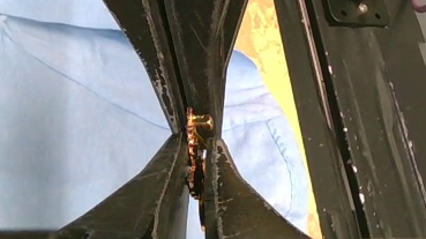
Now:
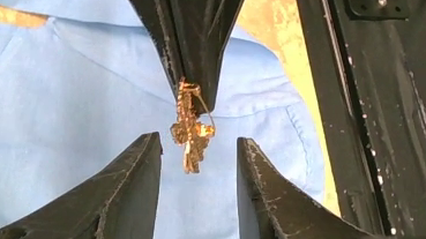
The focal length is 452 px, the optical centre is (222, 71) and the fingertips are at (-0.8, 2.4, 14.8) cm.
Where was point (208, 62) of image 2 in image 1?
[214, 83]
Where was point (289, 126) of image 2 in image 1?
[270, 143]
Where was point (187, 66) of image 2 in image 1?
[188, 89]
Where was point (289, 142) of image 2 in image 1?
[271, 162]
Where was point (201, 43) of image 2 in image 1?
[207, 58]
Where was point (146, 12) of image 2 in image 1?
[128, 19]
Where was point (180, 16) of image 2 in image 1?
[178, 25]
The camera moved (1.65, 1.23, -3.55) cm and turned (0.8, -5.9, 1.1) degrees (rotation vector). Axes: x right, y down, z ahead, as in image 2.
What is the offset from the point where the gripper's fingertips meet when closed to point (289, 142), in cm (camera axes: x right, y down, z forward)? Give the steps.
Same point in image 1: (271, 162)
Lens distortion: small
Without the rotation = (271, 162) rotated by (-0.8, 5.9, -1.1) degrees = (321, 169)
Parallax in x = 321 - 289 = 32 px
Pixels from centre = 321 - 222 = 99 px
Depth = (focal length · move right - pixels from centre · move ahead) / parallax = (452 · 1.65 - 99 · (-3.55)) / 32 = (745.8 - (-351.45)) / 32 = 1097.25 / 32 = 34.3 cm
Right of the camera = (x - centre x) · depth / focal length = (289 - 222) · 34.3 / 452 = 5.1 cm
Down from the camera = (y - centre y) · depth / focal length = (142 - 71) · 34.3 / 452 = 5.4 cm
From the fingertips = (right, down, depth) - fingertips = (5.1, 5.4, 34.3) - (-0.8, 2.4, 14.8) = (5.9, 3.0, 19.5) cm
Between the fingers? no
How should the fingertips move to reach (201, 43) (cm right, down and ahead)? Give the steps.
Same point in image 1: (207, 58)
Lens distortion: small
Without the rotation = (207, 58) rotated by (-0.8, 5.9, -1.1) degrees = (253, 64)
Parallax in x = 253 - 201 = 52 px
Pixels from centre = 253 - 222 = 31 px
Depth = (focal length · move right - pixels from centre · move ahead) / parallax = (452 · 1.65 - 31 · (-3.55)) / 52 = (745.8 - (-110.05)) / 52 = 855.85 / 52 = 16.5 cm
Right of the camera = (x - centre x) · depth / focal length = (201 - 222) · 16.5 / 452 = -0.8 cm
Down from the camera = (y - centre y) · depth / focal length = (43 - 71) · 16.5 / 452 = -1.0 cm
From the fingertips = (right, down, depth) - fingertips = (-0.8, -1.0, 16.5) - (-0.8, 2.4, 14.8) = (0.0, -3.4, 1.7) cm
Between the fingers? no
